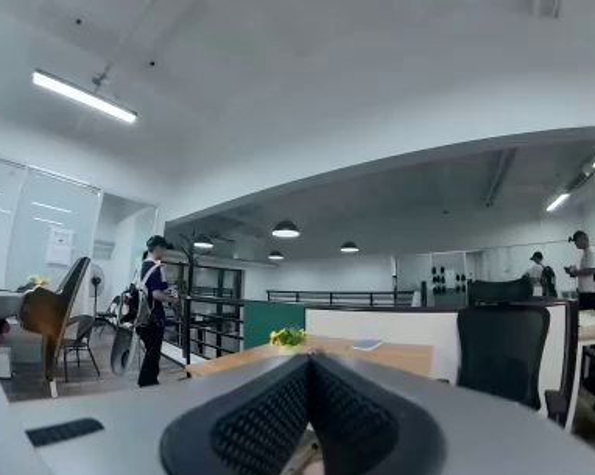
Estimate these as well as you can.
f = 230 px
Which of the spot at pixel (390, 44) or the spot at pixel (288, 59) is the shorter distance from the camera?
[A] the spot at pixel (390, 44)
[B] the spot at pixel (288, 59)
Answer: [A] the spot at pixel (390, 44)
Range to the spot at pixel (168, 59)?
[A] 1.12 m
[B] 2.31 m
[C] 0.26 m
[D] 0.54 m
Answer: [B] 2.31 m
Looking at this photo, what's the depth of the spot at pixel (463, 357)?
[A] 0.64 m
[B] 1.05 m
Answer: [B] 1.05 m
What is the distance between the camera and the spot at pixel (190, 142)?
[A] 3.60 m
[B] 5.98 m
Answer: [A] 3.60 m
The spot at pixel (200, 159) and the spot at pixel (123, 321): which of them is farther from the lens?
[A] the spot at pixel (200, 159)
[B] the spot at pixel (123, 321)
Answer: [A] the spot at pixel (200, 159)
